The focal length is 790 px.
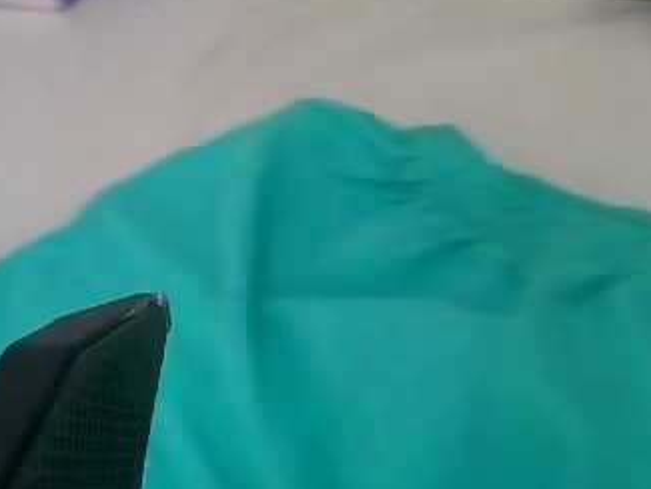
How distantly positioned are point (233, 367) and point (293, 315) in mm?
28

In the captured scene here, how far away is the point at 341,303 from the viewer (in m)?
0.28

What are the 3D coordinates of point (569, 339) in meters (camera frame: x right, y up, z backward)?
(0.076, -0.030, -0.241)

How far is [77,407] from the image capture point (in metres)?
0.08

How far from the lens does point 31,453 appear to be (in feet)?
0.22

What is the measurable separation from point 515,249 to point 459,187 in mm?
47

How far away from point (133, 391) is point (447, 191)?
0.24 meters

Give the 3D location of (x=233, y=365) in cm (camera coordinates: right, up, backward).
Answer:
(-3.1, -4.1, -27.2)

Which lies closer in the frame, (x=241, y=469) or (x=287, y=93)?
(x=241, y=469)

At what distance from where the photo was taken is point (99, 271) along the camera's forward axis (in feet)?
1.07

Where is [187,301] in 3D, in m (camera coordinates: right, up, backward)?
(-0.050, -0.021, -0.295)

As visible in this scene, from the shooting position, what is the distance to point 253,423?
0.848ft

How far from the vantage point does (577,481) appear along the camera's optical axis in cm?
21.2

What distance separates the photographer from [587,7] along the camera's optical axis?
0.42 metres

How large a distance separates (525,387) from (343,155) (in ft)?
0.47

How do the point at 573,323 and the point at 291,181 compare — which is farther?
the point at 291,181

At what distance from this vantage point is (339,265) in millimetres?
297

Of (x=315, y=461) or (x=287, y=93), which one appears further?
(x=287, y=93)

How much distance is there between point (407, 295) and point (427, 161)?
0.255ft

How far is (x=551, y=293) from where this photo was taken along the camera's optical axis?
0.844 feet

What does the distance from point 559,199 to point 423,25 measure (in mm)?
169
